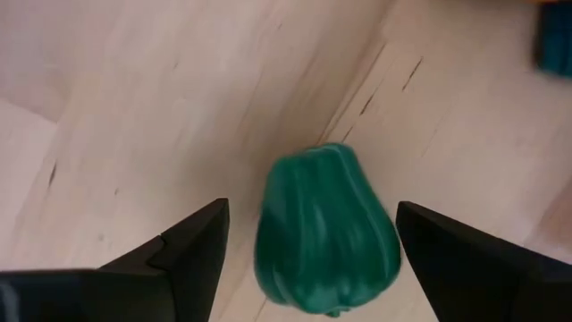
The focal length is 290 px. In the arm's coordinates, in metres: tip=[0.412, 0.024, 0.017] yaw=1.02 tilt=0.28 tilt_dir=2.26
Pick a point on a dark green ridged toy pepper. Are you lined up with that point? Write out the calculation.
Dark green ridged toy pepper: at (325, 227)
Spot straight below the gripper: (313, 214)
Gap right in the picture ≈ 0.001 m
Gap up in the picture ≈ 0.001 m
Picture right, in the arm's axes = (cos(yaw), sin(yaw)) = (cos(1.02), sin(1.02)) = (0.523, 0.852)
Picture up, in the arm's axes = (-sin(yaw), cos(yaw)) = (-0.852, 0.523)
Move = gap right × picture right + gap up × picture up = 0.001 × (0.523, 0.852) + 0.001 × (-0.852, 0.523) = (0.000, 0.001) m
Goal = tip + move = (0.412, 0.024) + (0.000, 0.001) = (0.412, 0.025) m
Distance to move = √(0.000² + 0.001²) = 0.001 m
Lined up (within 0.02 m)? 0.001 < 0.02, so yes
